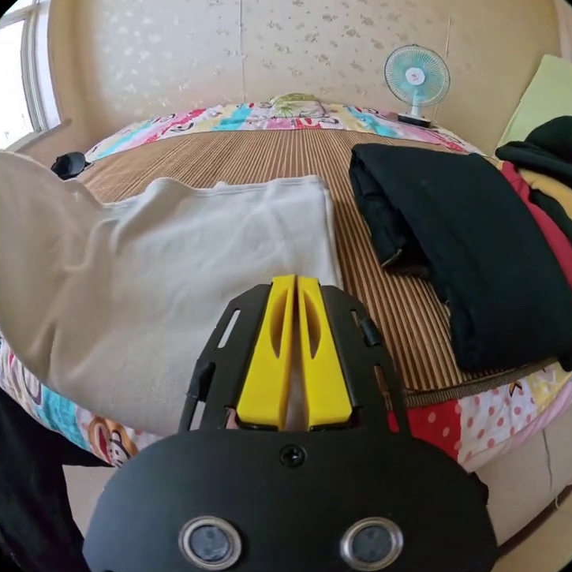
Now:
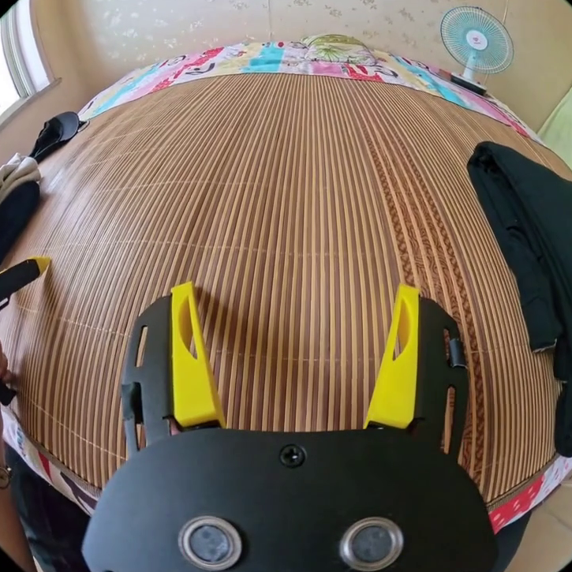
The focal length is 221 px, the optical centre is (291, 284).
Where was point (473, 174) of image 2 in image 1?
[351, 174]
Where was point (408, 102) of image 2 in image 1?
[330, 139]
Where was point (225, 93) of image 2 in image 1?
[192, 146]
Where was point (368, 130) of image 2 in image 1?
[278, 161]
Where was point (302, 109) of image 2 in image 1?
[238, 154]
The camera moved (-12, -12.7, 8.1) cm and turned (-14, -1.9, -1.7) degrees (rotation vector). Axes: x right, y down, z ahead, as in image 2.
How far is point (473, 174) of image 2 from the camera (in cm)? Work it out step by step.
Same point in image 1: (351, 174)
Lens distortion: too large to triangulate
Depth by eye ~ 21.4 cm
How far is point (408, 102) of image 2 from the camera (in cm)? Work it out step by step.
Same point in image 1: (330, 139)
Lens distortion: too large to triangulate
Depth by eye ~ 35.5 cm
